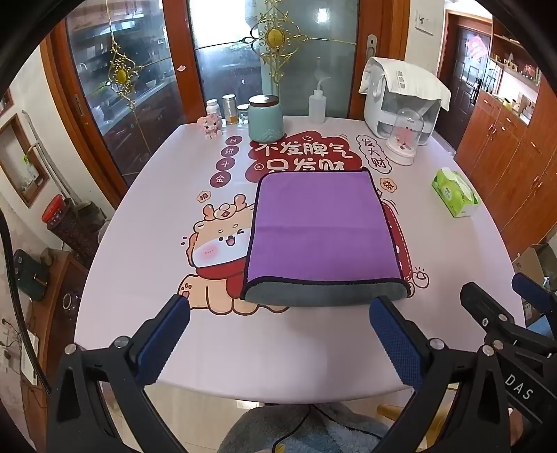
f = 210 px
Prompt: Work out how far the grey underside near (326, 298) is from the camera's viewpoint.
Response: 331mm

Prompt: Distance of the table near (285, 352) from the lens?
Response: 295mm

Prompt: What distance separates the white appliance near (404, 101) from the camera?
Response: 525mm

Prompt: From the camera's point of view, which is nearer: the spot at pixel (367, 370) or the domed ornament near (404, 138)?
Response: the spot at pixel (367, 370)

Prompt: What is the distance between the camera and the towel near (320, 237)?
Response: 410mm

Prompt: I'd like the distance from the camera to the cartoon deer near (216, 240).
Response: 418mm

